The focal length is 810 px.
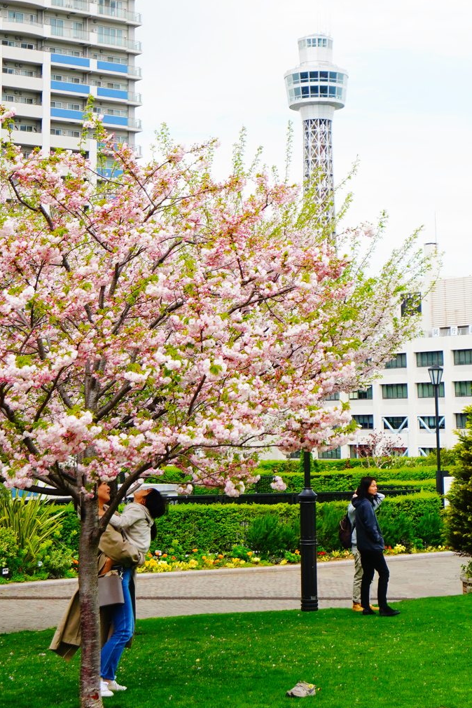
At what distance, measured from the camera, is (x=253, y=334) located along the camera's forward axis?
7.40 meters

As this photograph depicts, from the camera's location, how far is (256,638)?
9.69 meters

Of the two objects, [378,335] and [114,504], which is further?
[378,335]

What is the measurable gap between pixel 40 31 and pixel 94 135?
3119 inches

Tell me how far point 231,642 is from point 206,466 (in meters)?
3.36

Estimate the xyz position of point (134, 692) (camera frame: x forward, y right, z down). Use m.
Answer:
(7.52, -0.94, 3.13)

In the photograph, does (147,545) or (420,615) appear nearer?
(147,545)

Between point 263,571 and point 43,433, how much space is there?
1076cm

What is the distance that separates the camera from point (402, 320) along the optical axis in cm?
1862

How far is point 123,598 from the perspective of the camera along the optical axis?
297 inches

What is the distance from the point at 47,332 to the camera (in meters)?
7.44

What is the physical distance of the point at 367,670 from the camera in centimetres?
804

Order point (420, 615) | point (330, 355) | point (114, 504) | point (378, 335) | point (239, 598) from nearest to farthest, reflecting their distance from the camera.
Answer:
point (114, 504) → point (330, 355) → point (420, 615) → point (239, 598) → point (378, 335)

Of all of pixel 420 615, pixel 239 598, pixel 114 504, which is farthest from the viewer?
pixel 239 598

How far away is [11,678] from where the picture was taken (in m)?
8.04

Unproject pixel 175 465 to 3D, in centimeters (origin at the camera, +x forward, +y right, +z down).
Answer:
(756, -56, 103)

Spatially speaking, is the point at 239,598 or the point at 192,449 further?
the point at 239,598

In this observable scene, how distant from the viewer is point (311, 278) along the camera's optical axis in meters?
7.93

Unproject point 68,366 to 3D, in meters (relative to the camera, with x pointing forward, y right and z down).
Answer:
(6.92, -1.43, 0.11)

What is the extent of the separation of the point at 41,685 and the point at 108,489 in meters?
2.02

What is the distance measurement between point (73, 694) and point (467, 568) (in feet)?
26.0

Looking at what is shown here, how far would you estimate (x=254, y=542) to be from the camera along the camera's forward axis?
17.0m

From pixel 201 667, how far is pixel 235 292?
3.96 m
